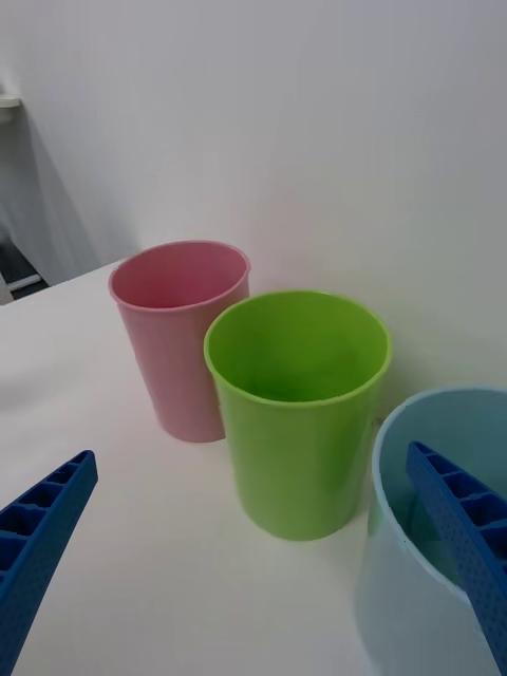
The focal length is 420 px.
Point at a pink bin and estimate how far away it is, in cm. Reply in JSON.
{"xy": [182, 287], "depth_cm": 58.1}
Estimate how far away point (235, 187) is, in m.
0.604
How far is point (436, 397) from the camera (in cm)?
30.6
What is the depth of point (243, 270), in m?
0.501
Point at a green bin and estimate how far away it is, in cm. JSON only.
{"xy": [319, 439], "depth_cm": 33.6}
